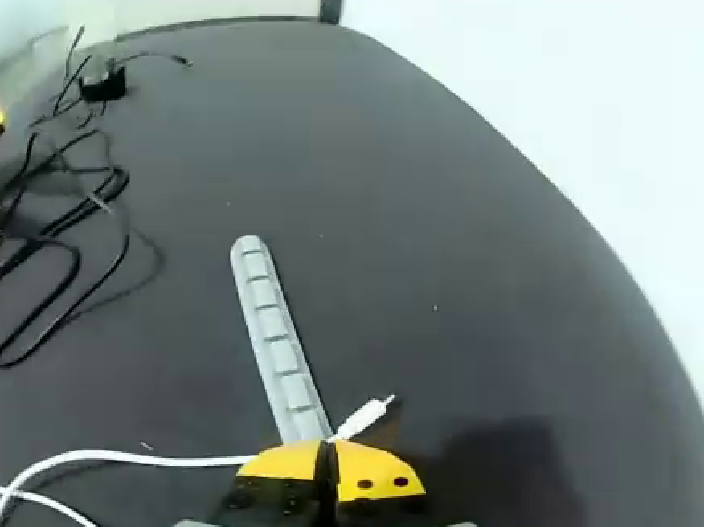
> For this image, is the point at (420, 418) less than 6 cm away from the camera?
no
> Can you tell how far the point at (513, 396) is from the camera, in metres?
0.152 m
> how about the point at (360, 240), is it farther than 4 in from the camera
yes
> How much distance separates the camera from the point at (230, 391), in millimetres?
132 mm
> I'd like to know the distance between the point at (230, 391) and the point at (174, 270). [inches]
3.0 in
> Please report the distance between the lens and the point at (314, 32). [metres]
0.562 m
